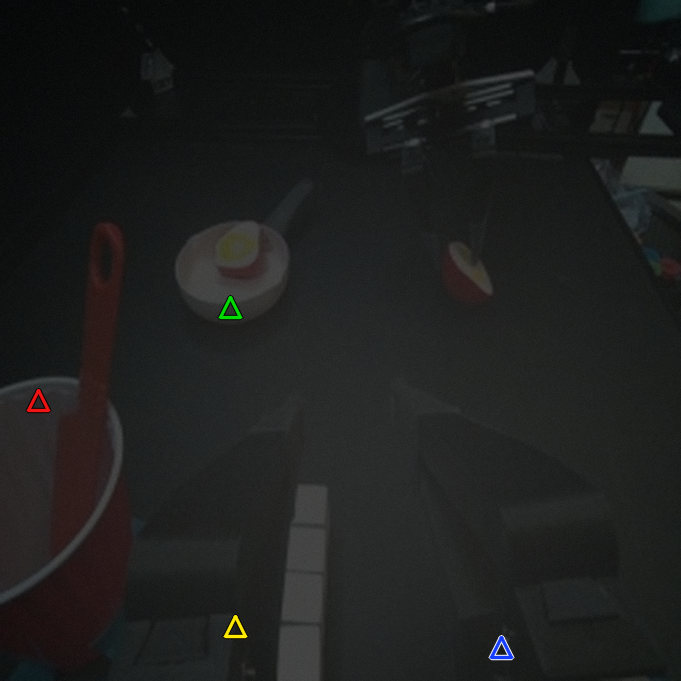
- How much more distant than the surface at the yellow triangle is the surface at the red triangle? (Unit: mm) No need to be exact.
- 182 mm farther.
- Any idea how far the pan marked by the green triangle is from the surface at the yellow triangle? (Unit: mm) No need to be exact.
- My estimate is 376 mm.
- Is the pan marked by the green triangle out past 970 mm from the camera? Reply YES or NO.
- NO.
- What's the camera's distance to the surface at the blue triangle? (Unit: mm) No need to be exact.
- 68 mm or so.
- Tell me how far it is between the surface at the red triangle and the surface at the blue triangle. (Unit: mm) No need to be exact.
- About 271 mm apart.
